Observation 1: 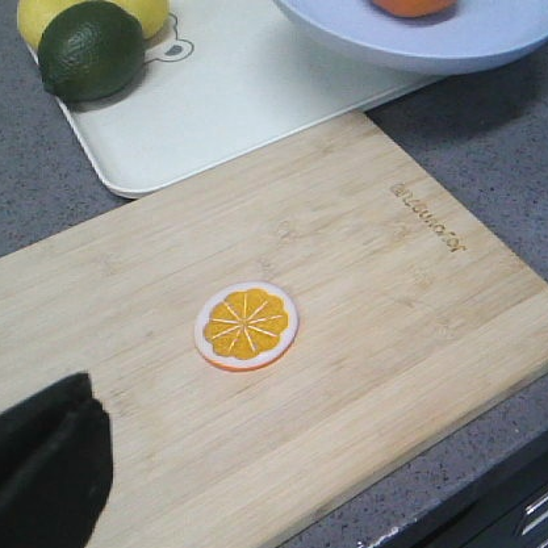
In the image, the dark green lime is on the left.
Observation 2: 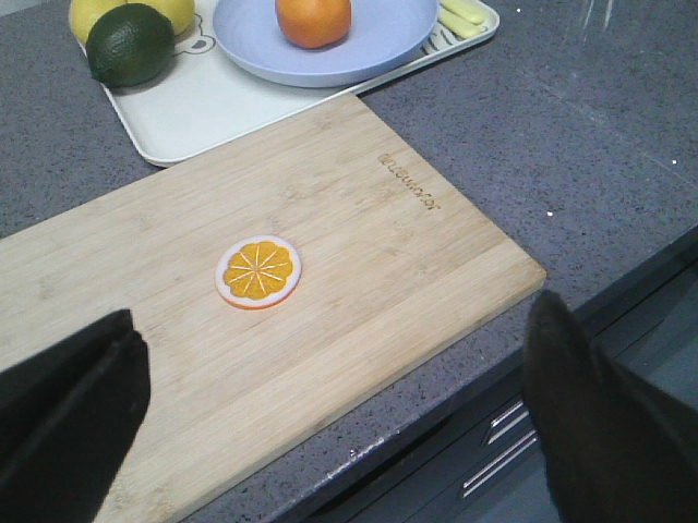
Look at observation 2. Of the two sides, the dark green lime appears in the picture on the left.
